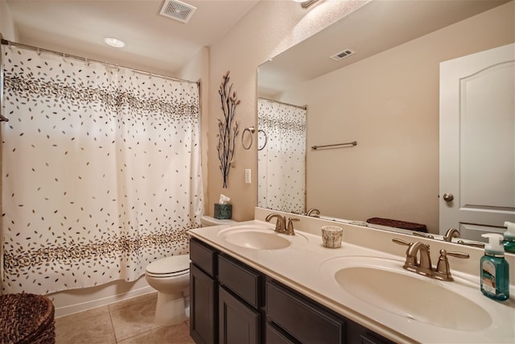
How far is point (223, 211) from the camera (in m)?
2.232
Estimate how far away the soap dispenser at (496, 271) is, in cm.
70.7
